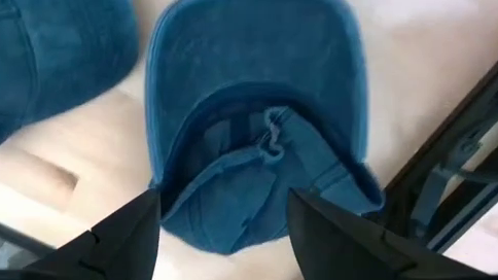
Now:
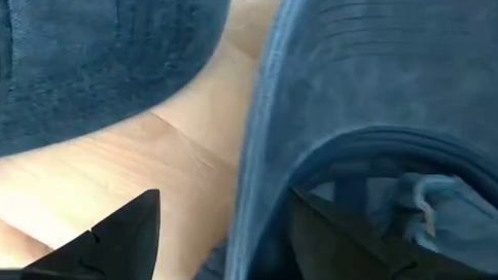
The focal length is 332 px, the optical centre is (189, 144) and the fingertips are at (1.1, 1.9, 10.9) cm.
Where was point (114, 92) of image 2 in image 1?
[90, 80]
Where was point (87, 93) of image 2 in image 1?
[76, 82]
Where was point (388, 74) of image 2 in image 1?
[243, 47]
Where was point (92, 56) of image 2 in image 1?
[74, 63]
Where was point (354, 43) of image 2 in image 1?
[217, 36]
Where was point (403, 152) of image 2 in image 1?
[263, 96]
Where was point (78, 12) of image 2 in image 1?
[64, 43]
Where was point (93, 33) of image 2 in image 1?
[73, 52]
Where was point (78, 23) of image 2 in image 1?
[65, 48]
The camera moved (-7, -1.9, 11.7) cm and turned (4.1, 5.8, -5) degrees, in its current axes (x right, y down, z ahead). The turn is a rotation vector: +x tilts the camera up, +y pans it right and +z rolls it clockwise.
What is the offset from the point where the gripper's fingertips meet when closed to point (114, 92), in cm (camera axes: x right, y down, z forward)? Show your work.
Same point in image 1: (90, 80)
Lens distortion: small
Corrected for the turn = (90, 80) rotated by (-4.1, -5.8, 5) degrees = (59, 93)
Shift in x = 59 - 114 = -55 px
Pixels from centre = 59 - 189 = -130 px
Depth = (focal length × move right - pixels from centre × move ahead) / shift = (332 × (-7) - (-130) × 11.7) / (-55) = (-2324 - (-1521)) / (-55) = -803 / (-55) = 14.6 cm
Right of the camera = (x - centre x) × depth / focal length = (114 - 189) × 14.6 / 332 = -3.3 cm
Down from the camera = (y - centre y) × depth / focal length = (92 - 144) × 14.6 / 332 = -2.3 cm
Offset = (right, down, depth) - fingertips = (-3.3, -2.3, 14.6) - (1.1, 1.9, 10.9) = (-4.4, -4.2, 3.7) cm
Between the fingers? no
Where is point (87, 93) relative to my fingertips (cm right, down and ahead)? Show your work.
Same point in image 1: (76, 82)
Lens distortion: small
Corrected for the turn = (76, 82) rotated by (-4.1, -5.8, 5) degrees = (44, 93)
Shift in x = 44 - 87 = -43 px
Pixels from centre = 44 - 189 = -145 px
Depth = (focal length × move right - pixels from centre × move ahead) / shift = (332 × (-7) - (-145) × 11.7) / (-43) = (-2324 - (-1696.5)) / (-43) = -627.5 / (-43) = 14.6 cm
Right of the camera = (x - centre x) × depth / focal length = (87 - 189) × 14.6 / 332 = -4.5 cm
Down from the camera = (y - centre y) × depth / focal length = (93 - 144) × 14.6 / 332 = -2.2 cm
Offset = (right, down, depth) - fingertips = (-4.5, -2.2, 14.6) - (1.1, 1.9, 10.9) = (-5.6, -4.1, 3.7) cm
Between the fingers? no
